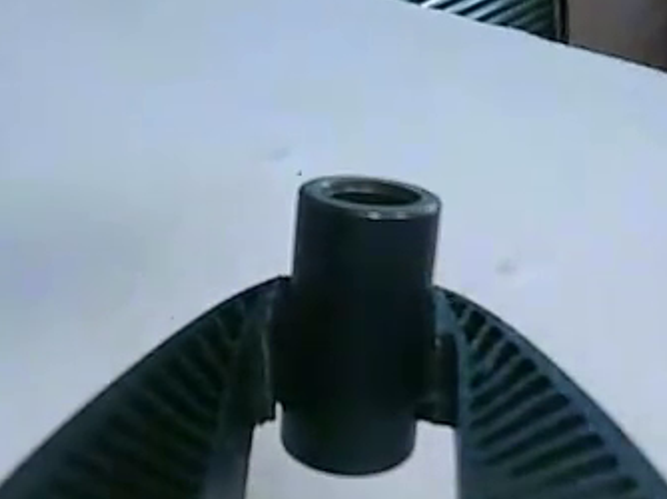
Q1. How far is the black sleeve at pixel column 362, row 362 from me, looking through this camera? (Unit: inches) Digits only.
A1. 4.9

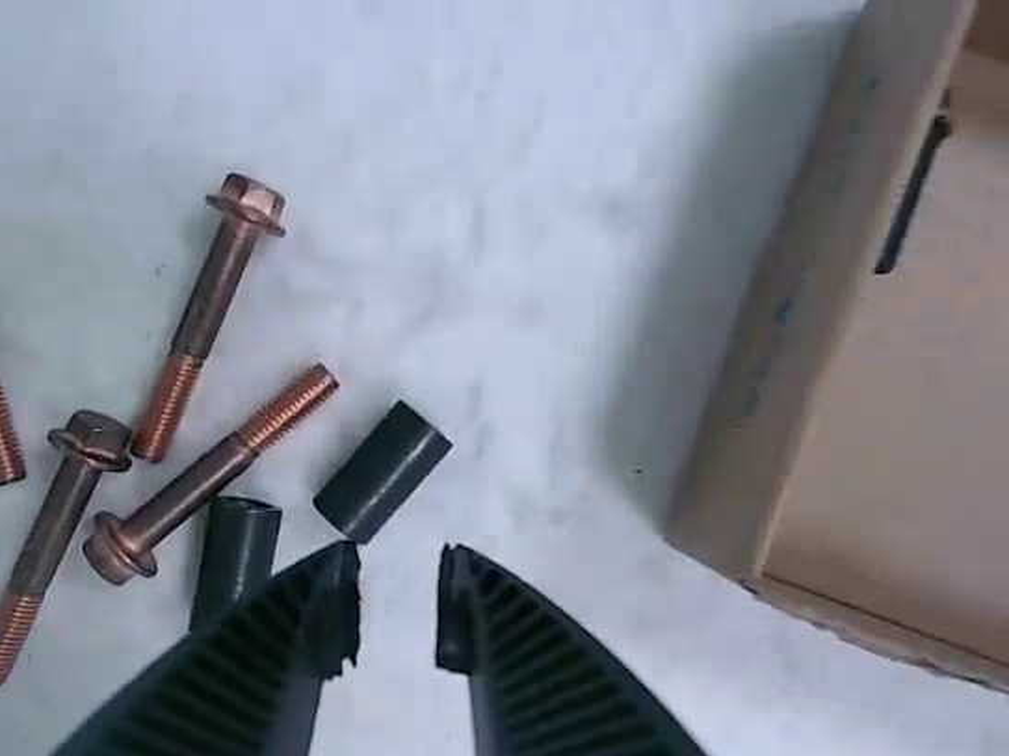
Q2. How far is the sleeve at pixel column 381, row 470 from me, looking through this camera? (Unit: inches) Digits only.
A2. 8.2

